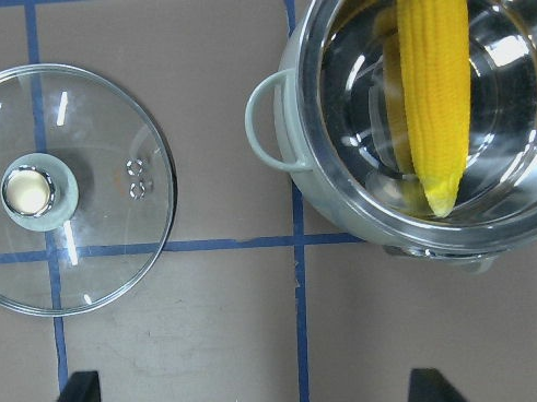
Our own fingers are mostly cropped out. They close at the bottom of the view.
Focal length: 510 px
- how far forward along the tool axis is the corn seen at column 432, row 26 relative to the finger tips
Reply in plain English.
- In the gripper's forward direction, the gap from the tips to the corn seen at column 432, row 26 measures 25.9 cm.
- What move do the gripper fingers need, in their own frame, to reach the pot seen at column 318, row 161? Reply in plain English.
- The TCP reaches the pot after a tool-frame translation of 5.3 cm to the right, 6.5 cm up and 20.9 cm forward.
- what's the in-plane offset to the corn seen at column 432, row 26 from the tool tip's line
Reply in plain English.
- The horizontal and vertical correction to target the corn seen at column 432, row 26 is 14.2 cm to the right and 16.2 cm up.
